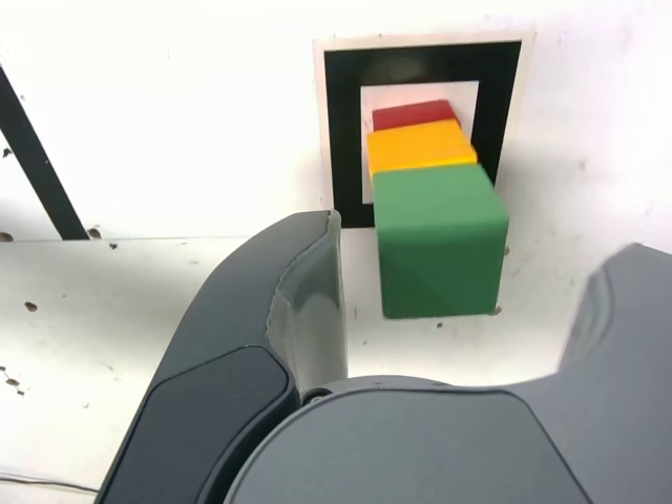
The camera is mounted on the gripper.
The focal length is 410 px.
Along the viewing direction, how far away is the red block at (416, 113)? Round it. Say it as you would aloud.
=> twenty-one centimetres
